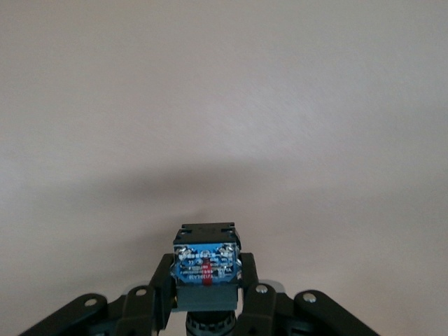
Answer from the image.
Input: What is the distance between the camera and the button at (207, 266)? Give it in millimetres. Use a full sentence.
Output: Relative to the camera, the button at (207, 266) sits at a depth of 137 millimetres.
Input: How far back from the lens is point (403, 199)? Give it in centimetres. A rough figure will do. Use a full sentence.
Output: Looking through the camera, point (403, 199) is about 25 centimetres away.
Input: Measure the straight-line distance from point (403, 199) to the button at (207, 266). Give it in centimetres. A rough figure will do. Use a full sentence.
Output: The estimated distance from the button at (207, 266) to point (403, 199) is 21 centimetres.
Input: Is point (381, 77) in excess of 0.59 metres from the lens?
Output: no
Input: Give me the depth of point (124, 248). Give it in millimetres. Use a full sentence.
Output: From the lens, point (124, 248) is about 254 millimetres away.
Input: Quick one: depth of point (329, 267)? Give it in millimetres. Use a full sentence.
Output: Point (329, 267) lies at roughly 256 millimetres from the camera.
